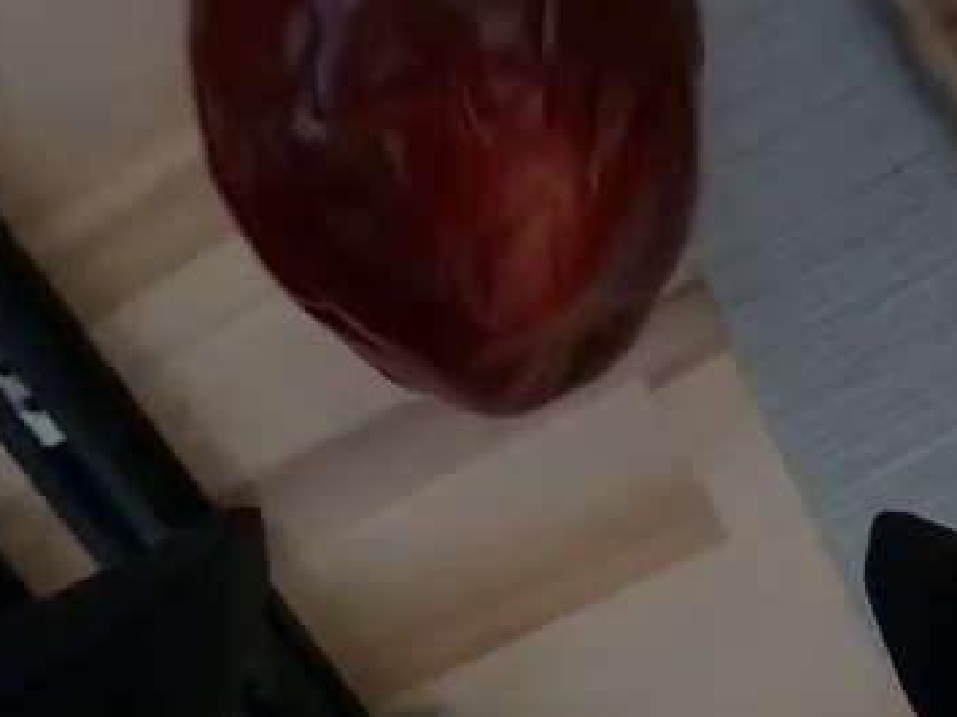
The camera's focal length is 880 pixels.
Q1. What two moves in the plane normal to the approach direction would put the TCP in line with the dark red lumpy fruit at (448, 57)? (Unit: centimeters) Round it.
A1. left 2, up 6

